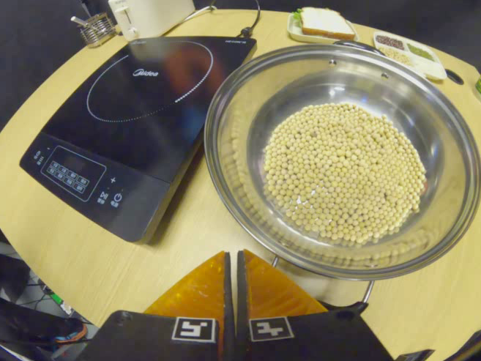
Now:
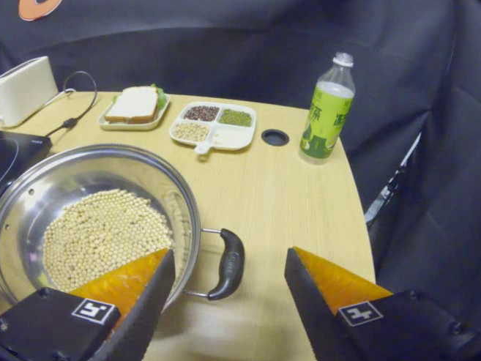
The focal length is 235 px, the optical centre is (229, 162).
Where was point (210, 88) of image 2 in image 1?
[369, 23]
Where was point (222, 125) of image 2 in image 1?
[416, 56]
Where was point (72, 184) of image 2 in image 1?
[335, 89]
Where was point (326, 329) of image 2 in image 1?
on the gripper
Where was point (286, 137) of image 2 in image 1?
[460, 79]
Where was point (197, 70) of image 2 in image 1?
[357, 4]
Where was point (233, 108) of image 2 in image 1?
[412, 44]
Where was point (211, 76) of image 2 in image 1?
[371, 12]
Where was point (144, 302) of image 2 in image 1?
on the gripper
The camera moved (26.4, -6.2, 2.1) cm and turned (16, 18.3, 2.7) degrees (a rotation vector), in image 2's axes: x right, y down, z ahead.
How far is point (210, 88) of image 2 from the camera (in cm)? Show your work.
Match in image 1: (369, 23)
Lens distortion: too large to triangulate
Depth by eye: about 68.8 cm
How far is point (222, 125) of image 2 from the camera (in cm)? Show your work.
Match in image 1: (416, 56)
Lens distortion: too large to triangulate
Depth by eye: about 46.1 cm
